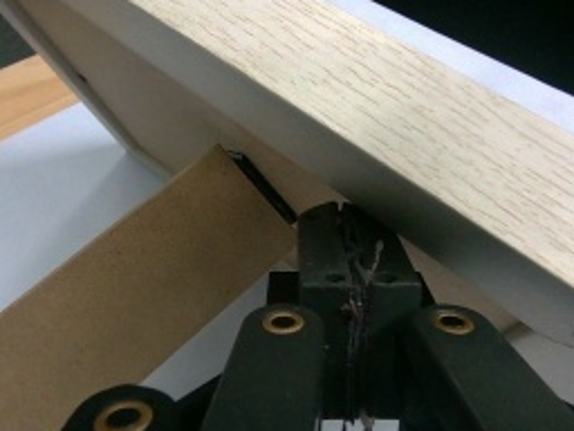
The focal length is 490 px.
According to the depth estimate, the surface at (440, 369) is 6 centimeters from the camera.
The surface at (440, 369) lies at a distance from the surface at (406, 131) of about 5 centimeters.
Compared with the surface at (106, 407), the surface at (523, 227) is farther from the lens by 3 centimeters.
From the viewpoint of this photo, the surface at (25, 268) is 26 centimeters away.
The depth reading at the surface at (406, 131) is 10 centimeters.
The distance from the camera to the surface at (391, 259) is 9 centimeters.
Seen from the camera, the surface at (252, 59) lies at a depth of 11 centimeters.
